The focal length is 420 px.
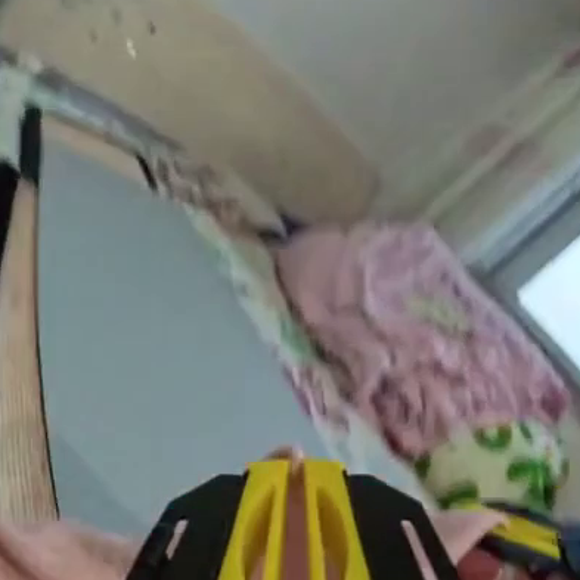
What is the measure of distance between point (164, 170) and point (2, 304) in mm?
1423

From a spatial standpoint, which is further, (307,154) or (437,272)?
(307,154)

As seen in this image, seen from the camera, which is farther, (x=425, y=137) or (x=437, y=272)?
(x=425, y=137)

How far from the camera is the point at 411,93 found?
9.902 feet

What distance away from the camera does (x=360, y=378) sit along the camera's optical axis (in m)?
1.309

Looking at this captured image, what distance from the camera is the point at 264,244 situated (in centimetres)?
220.1

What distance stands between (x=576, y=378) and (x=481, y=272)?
1001 mm

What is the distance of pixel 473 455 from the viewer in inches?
49.15

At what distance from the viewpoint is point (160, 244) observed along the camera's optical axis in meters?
1.155

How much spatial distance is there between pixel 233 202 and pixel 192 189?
0.738ft

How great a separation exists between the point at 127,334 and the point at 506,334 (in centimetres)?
156.5

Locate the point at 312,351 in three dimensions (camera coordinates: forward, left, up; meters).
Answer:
(1.368, -0.073, -0.201)

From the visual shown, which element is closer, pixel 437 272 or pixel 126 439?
pixel 126 439

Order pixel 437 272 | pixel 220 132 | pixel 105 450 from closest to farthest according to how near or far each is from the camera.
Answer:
pixel 105 450 < pixel 437 272 < pixel 220 132

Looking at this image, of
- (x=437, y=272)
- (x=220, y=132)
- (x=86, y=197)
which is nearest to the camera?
(x=86, y=197)

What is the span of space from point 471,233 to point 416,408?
1.529 m

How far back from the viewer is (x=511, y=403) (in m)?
1.464

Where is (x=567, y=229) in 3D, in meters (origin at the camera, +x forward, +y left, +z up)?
(2.591, -1.867, 0.564)

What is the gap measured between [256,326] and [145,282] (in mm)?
376

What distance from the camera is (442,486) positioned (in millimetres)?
1216

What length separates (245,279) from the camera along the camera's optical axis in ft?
4.825

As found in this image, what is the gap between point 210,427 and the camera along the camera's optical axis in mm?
633

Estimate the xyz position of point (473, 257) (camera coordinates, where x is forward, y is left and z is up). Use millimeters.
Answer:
(2529, -1123, 260)
